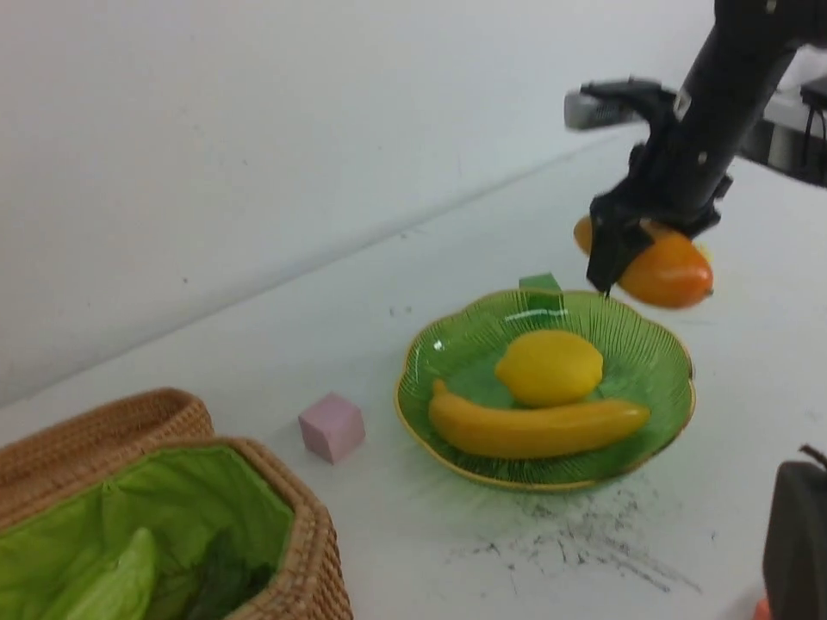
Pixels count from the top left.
(1) If I drew a straight line from the banana at column 553, row 431 to the plate at column 457, row 347, how long would it be? Answer in cm. Use a full sentence.
Solution: The plate at column 457, row 347 lies at a distance from the banana at column 553, row 431 of about 15.3 cm.
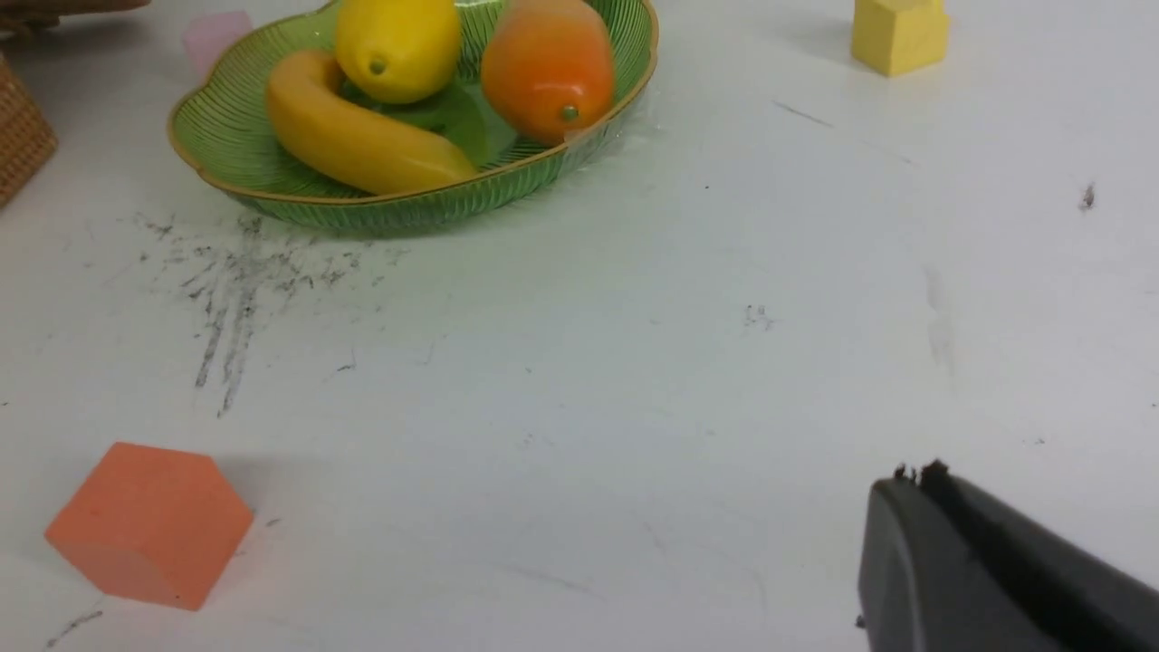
(2) If I drew a straight line from the plate at column 223, row 141 to the orange cube at column 147, row 531, how long would it be? Answer in cm. Use a full sentence.
Solution: The orange cube at column 147, row 531 lies at a distance from the plate at column 223, row 141 of about 25.0 cm.
